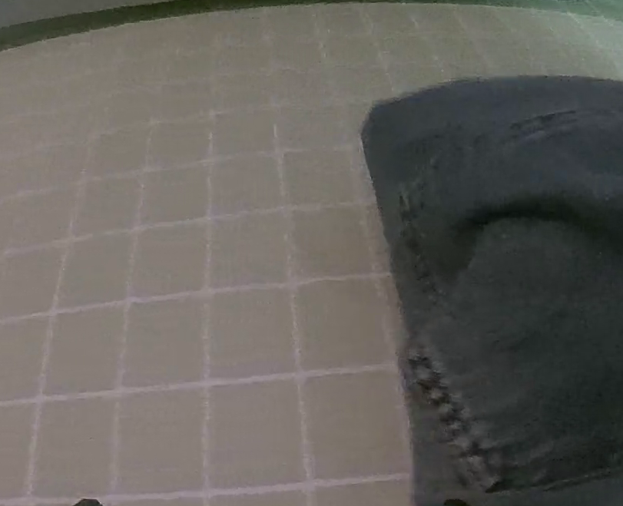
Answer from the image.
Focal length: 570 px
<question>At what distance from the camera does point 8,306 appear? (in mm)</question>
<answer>It's 256 millimetres away.</answer>
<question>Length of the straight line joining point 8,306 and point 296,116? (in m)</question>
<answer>Close to 0.198 metres.</answer>
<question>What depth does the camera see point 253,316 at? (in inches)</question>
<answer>I'd estimate 9.7 inches.</answer>
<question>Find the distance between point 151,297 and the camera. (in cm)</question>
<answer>Approximately 25.6 centimetres.</answer>
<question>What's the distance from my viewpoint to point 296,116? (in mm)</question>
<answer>About 334 millimetres.</answer>
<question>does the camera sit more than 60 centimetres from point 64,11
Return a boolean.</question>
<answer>False</answer>
